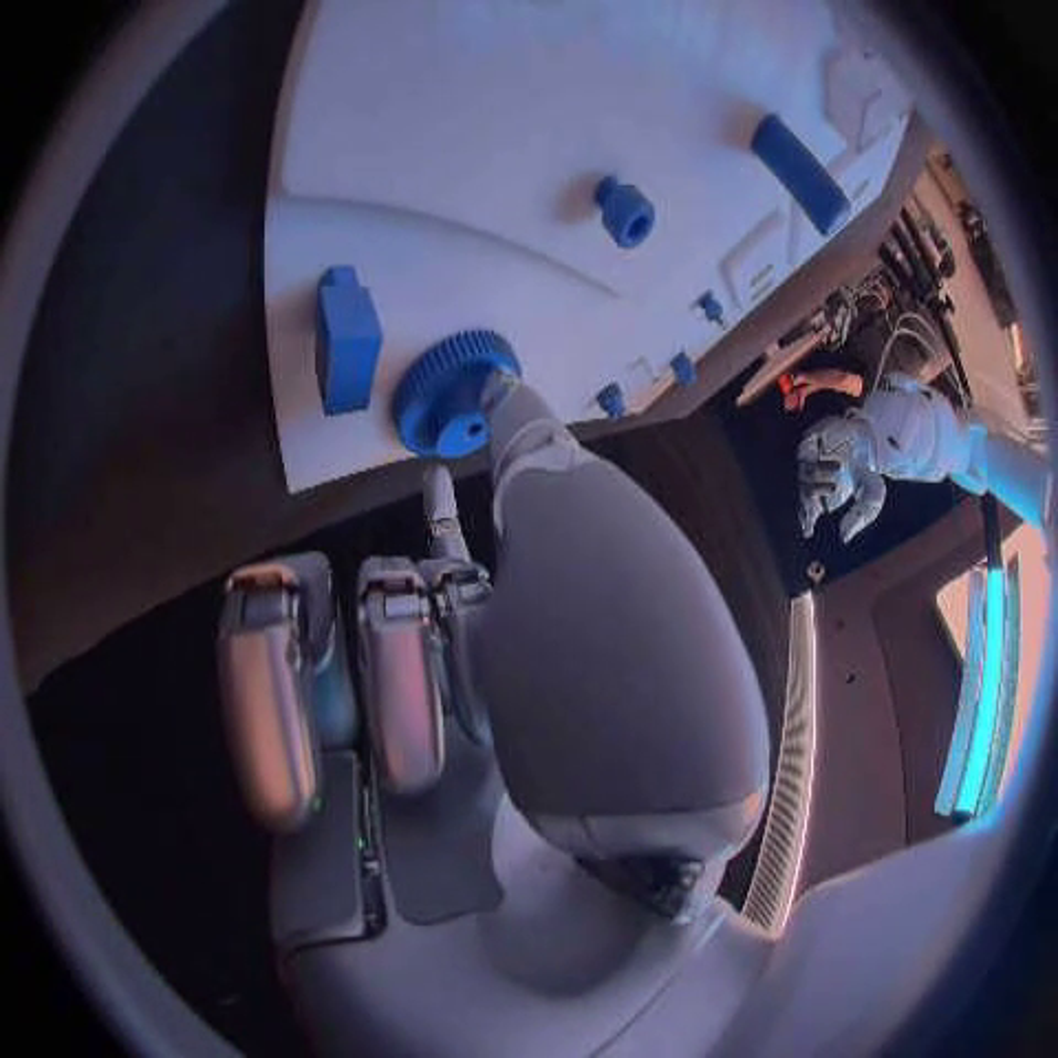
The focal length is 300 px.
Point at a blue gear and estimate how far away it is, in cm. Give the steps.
Location: (457, 391)
Edges: (419, 457), (483, 329)
Size in pixels = sqrt((483 - 419)^2 + (457 - 329)^2) = 143 px
Actual size ≈ 5.4 cm
Depth = focal length * actual size / size in pixels = 300 * 5.4 / 143 = 11.3 cm
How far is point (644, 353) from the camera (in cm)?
21.2
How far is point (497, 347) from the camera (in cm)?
11.2
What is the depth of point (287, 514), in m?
0.143
